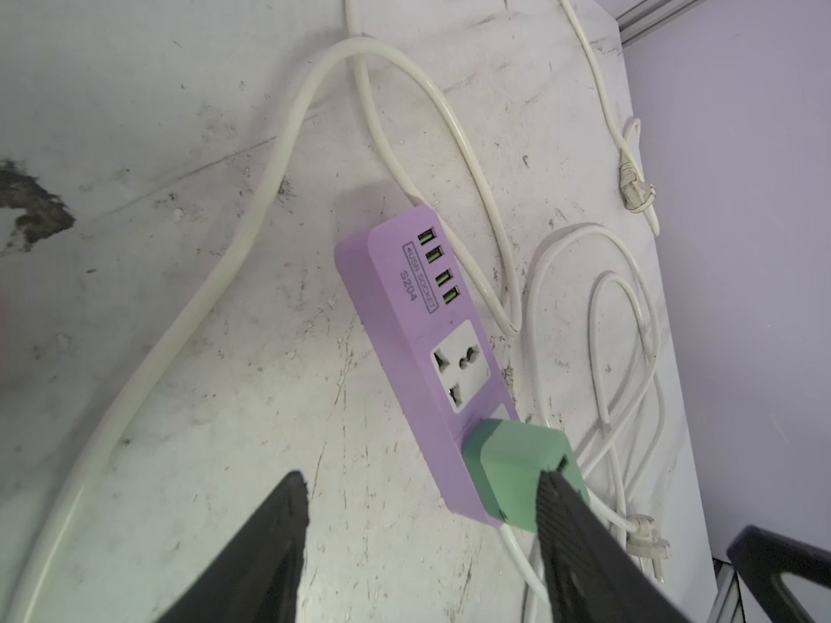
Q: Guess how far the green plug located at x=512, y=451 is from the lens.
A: 17.4 cm.
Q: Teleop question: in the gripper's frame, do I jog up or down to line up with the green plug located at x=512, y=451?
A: Down.
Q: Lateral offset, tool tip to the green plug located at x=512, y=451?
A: 3.9 cm to the right.
